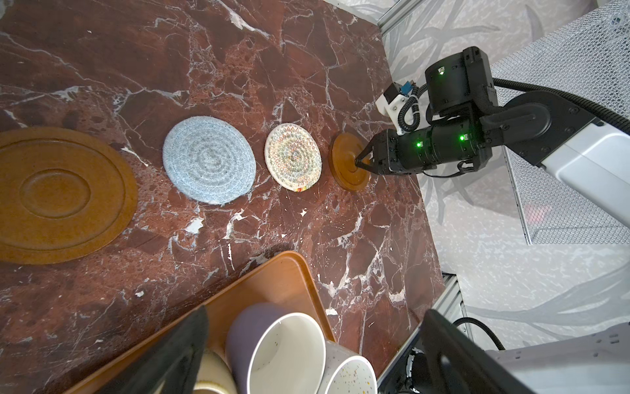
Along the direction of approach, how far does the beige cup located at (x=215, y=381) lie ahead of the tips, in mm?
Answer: About 34 mm.
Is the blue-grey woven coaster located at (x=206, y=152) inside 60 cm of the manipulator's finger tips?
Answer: Yep.
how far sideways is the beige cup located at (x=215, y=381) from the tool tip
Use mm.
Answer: Left: 76 mm.
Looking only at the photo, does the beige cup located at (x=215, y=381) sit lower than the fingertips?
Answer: Yep.
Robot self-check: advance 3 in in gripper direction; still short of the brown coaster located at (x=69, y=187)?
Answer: Yep.
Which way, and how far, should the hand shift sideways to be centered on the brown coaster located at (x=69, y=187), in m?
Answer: Left: 0.216 m.
